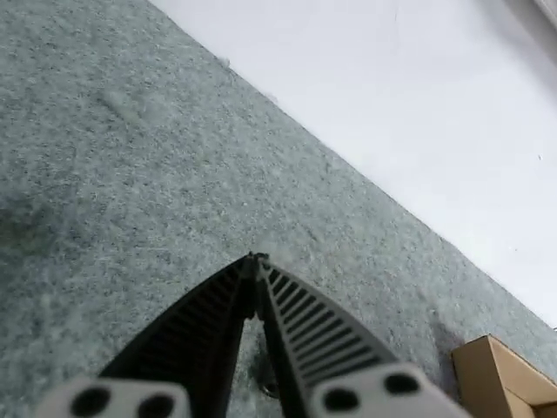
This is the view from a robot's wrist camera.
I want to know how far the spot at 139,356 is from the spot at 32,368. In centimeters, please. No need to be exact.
It comes to 10 cm.
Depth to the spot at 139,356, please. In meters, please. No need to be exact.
Its depth is about 0.09 m.
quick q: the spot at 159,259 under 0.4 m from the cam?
Yes.
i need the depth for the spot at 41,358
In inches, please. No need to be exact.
It's about 6 in away.
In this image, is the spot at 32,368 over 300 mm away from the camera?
No.
